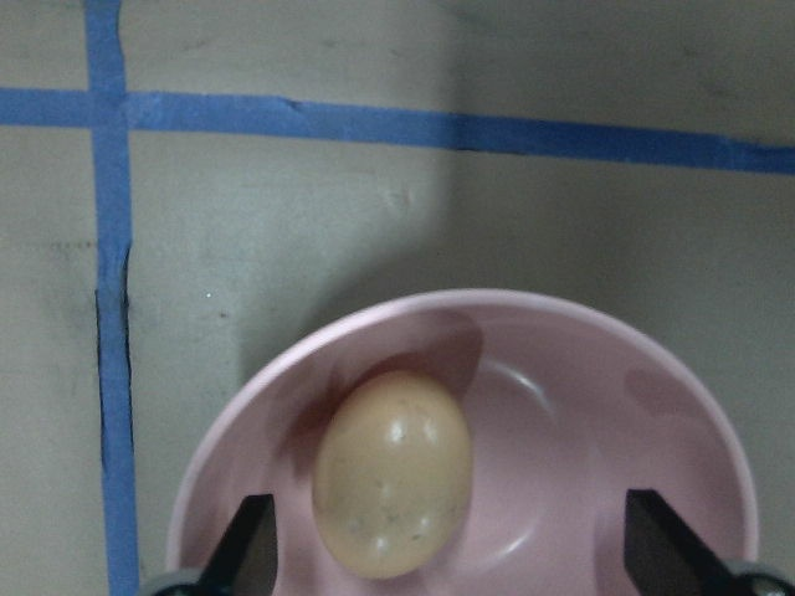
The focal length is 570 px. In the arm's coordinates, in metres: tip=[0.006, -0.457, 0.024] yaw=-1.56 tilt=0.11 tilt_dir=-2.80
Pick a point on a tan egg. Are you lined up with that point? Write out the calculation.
Tan egg: pixel (391, 471)
Where the gripper would land: (445, 506)
Gap right in the picture ≈ -0.015 m
Gap up in the picture ≈ 0.017 m
Picture right, in the arm's axes = (cos(yaw), sin(yaw)) = (cos(-1.56), sin(-1.56)) = (0.011, -1.000)
Picture up, in the arm's axes = (-sin(yaw), cos(yaw)) = (1.000, 0.011)
Move = gap right × picture right + gap up × picture up = -0.015 × (0.011, -1.000) + 0.017 × (1.000, 0.011) = (0.017, 0.015) m
New position = tip + move = (0.006, -0.457) + (0.017, 0.015) = (0.023, -0.442) m
Distance to move = √(0.017² + 0.015²) = 0.023 m
Lined up (within 0.02 m)? 0.023 ≥ 0.02, so no
